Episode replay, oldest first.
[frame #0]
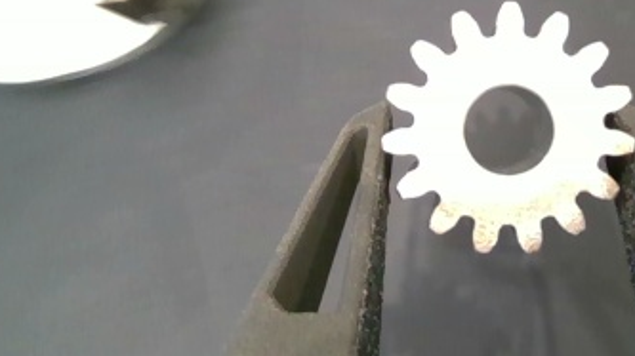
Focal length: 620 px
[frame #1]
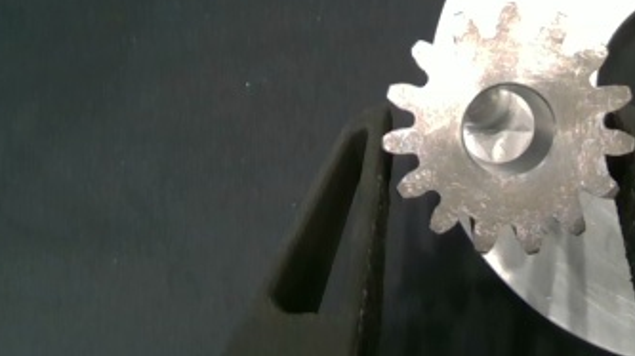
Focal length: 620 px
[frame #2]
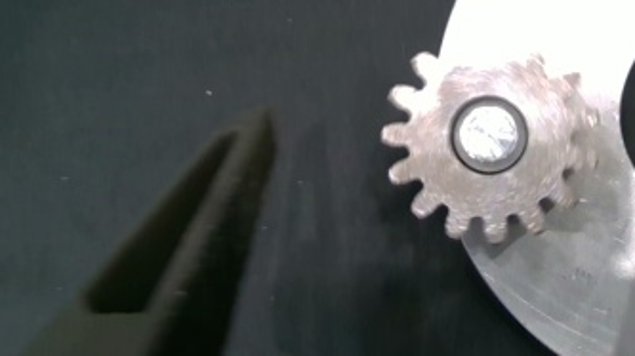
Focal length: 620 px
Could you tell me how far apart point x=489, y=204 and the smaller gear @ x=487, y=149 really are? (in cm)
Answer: 1
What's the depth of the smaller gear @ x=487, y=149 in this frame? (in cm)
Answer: 12
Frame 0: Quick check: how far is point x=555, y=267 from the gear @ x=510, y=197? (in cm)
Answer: 10
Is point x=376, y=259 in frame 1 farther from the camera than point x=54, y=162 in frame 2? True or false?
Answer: False
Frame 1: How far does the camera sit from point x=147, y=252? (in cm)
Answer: 21
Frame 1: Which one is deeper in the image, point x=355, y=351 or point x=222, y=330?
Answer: point x=222, y=330
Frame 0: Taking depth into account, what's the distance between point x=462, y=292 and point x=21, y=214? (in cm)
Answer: 16
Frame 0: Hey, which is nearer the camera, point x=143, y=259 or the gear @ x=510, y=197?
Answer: gear @ x=510, y=197
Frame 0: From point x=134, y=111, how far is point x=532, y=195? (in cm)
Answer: 17
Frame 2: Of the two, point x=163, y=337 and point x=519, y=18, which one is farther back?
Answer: point x=519, y=18
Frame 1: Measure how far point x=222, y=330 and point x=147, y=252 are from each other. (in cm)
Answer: 3
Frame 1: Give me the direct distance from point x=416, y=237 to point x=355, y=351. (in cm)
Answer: 10
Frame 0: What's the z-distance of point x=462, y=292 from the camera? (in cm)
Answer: 19
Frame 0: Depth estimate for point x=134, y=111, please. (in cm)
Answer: 23
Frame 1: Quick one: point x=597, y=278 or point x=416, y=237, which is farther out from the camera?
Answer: point x=416, y=237
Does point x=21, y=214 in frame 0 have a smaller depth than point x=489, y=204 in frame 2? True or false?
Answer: False
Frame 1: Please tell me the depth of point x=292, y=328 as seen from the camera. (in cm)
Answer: 8
